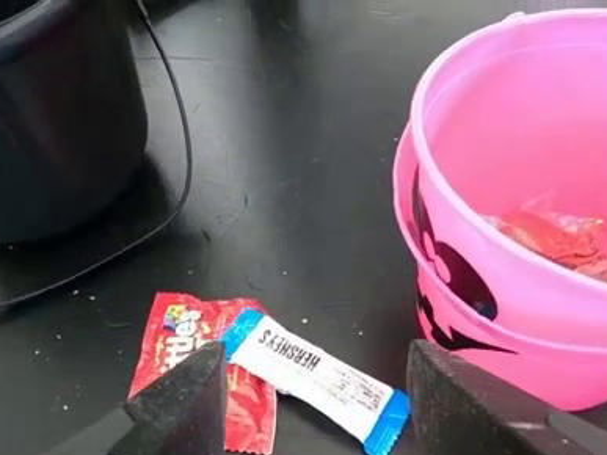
Operator: To set a cup down as far from the red packet at <160, 342> as possible, which side of the image should it go on, right or left?
Robot: right
Operator: To drag a cursor across this photo from the red packet at <160, 342> to the blue-and-white bar, which way would you move the mouse, right or left?
Robot: right
